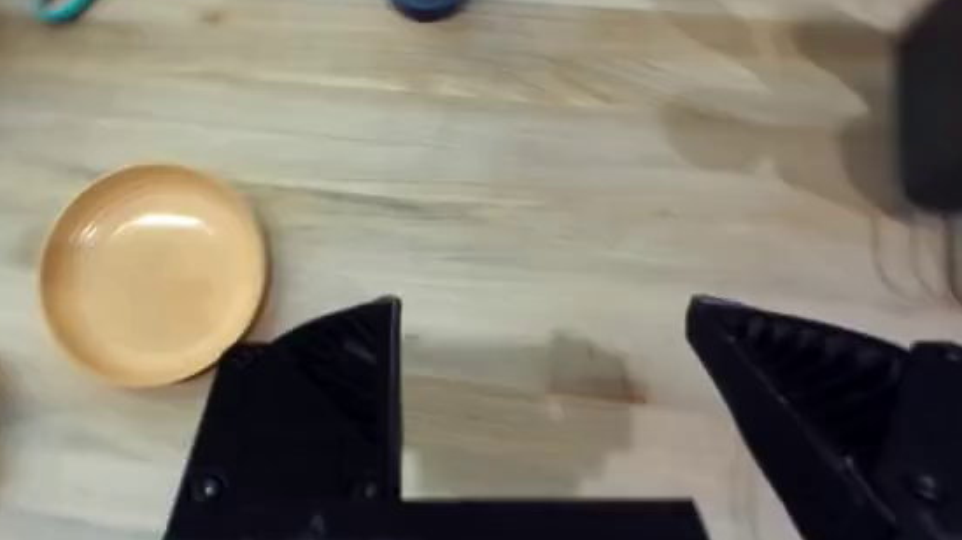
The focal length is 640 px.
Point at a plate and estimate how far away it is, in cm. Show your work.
Position in the image: (153, 267)
Edge pixels: (70, 355), (234, 191)
Apparent size = √((234 − 70)² + (355 − 191)²) = 232 px
Actual size ≈ 18.0 cm
Depth = focal length × actual size ÷ apparent size = 640 × 18.0 ÷ 232 = 49.7 cm
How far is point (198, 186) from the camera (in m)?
0.520
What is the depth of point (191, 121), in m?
0.548
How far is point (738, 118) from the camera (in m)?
0.517
